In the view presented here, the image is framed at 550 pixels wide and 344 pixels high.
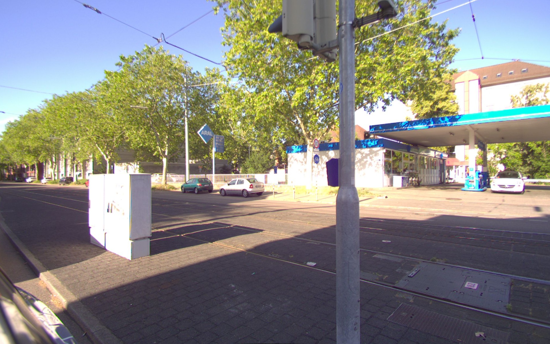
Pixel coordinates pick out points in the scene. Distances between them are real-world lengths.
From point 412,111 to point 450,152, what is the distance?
12.0m

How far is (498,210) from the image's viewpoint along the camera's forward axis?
11884 mm

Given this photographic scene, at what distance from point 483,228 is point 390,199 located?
971cm

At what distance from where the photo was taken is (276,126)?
24.3 meters

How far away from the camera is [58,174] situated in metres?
79.4

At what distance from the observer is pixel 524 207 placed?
12.1 meters

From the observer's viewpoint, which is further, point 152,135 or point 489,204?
point 152,135

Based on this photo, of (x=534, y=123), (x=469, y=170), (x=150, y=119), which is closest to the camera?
(x=534, y=123)

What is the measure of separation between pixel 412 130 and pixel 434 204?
8.60 m

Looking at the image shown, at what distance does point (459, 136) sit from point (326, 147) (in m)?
11.8

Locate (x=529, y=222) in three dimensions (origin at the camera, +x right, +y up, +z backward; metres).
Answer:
(7.52, -1.46, -8.29)

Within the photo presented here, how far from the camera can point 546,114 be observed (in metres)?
16.4

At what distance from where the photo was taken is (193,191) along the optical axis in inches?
1026

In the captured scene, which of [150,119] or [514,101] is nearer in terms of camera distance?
[150,119]

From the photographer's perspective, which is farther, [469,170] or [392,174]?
[469,170]

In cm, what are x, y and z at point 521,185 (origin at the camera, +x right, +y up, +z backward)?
(1596, -91, -1816)

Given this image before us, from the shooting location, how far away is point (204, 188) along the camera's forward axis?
1010 inches

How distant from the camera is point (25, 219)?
31.7ft

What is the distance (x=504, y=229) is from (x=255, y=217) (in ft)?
22.0

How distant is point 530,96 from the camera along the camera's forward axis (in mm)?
43494

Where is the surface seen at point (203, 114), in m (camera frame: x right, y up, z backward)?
(-8.02, 6.60, -34.15)

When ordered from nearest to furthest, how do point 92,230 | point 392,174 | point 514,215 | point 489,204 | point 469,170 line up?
1. point 92,230
2. point 514,215
3. point 489,204
4. point 392,174
5. point 469,170

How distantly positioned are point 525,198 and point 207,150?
4919cm
